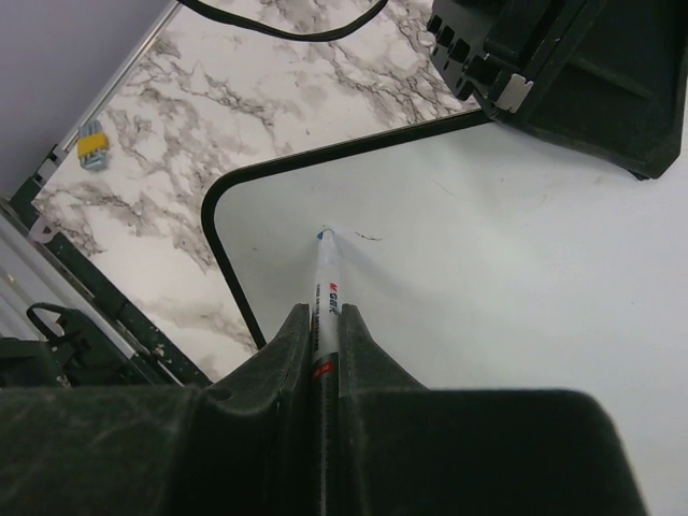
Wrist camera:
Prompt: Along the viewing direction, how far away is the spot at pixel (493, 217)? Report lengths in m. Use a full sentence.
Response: The z-distance from the camera to the spot at pixel (493, 217) is 0.169 m.

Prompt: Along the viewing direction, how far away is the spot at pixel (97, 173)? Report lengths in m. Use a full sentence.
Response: The z-distance from the camera to the spot at pixel (97, 173) is 0.451 m.

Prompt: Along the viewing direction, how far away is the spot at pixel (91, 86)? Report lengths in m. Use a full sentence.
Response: The z-distance from the camera to the spot at pixel (91, 86) is 0.486 m.

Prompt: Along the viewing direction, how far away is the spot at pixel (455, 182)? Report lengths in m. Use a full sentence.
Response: The z-distance from the camera to the spot at pixel (455, 182) is 0.158 m.

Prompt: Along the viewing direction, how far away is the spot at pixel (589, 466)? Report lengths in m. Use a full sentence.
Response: The z-distance from the camera to the spot at pixel (589, 466) is 0.032 m.

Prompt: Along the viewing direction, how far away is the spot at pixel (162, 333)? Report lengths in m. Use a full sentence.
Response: The z-distance from the camera to the spot at pixel (162, 333) is 0.412 m.

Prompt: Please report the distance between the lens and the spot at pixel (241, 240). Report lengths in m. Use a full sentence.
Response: The spot at pixel (241, 240) lies at roughly 0.179 m from the camera.

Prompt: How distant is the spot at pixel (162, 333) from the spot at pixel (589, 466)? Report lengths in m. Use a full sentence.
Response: A straight line from the spot at pixel (589, 466) to the spot at pixel (162, 333) would be 0.432 m long.

